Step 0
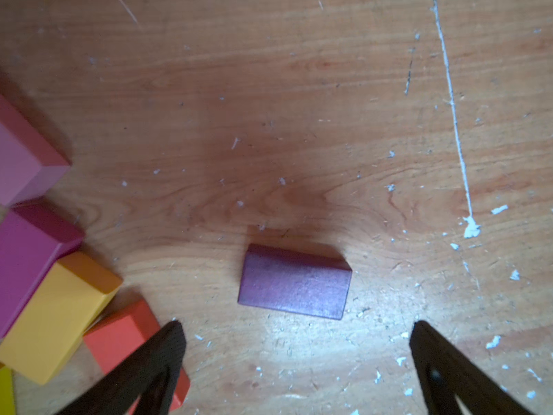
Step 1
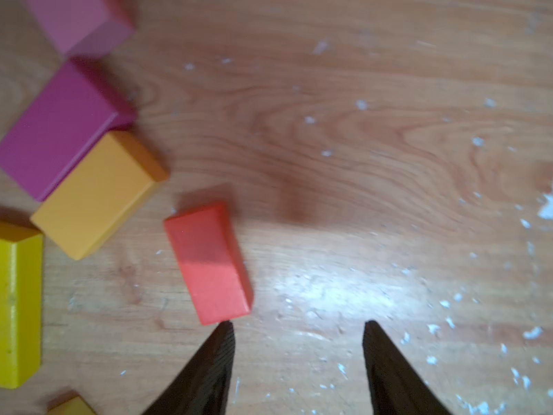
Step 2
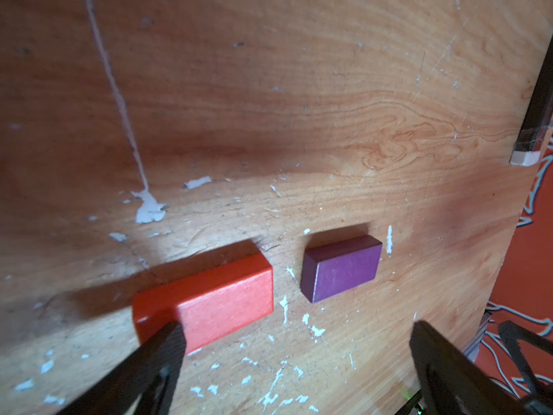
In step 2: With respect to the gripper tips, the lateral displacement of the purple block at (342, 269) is 0.029 metres to the right.
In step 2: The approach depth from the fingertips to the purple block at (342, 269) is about 0.052 metres.
